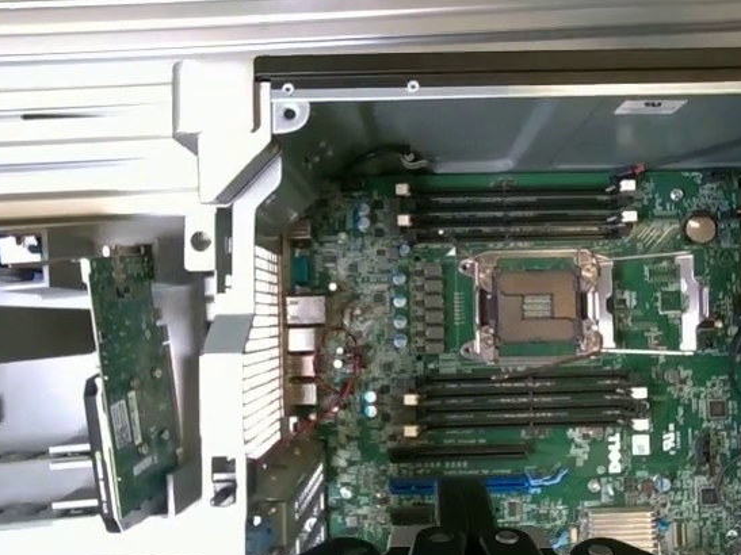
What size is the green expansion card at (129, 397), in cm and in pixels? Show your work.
Physical size ≈ 15.5 cm
Opposite edges: (114, 255), (142, 516)
Size in pixels = sqrt((142 - 114)^2 + (516 - 255)^2) = 262 px
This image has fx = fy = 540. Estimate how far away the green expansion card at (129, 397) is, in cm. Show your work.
Distance = focal length * physical size / size in pixels = 540 * 15.5 / 262 = 31.9 cm
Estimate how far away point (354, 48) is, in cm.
38.3
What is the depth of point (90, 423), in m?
0.292
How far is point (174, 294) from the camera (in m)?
0.376
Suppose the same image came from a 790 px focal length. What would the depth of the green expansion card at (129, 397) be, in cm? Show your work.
Distance = focal length * physical size / size in pixels = 790 * 15.5 / 262 = 46.7 cm
